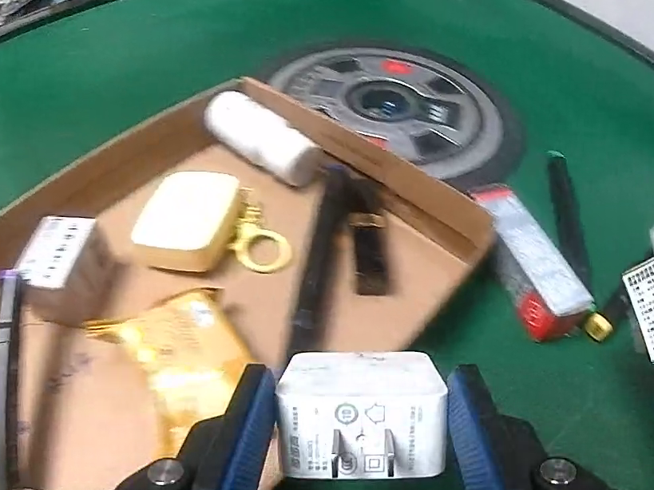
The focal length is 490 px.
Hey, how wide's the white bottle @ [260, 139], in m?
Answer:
0.03 m
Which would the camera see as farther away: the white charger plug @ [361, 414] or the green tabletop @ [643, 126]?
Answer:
the green tabletop
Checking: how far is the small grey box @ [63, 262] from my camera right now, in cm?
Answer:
20 cm
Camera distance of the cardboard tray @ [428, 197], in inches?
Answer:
11 in
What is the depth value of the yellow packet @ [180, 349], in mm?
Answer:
190 mm
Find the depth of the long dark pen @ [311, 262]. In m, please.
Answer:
0.25 m
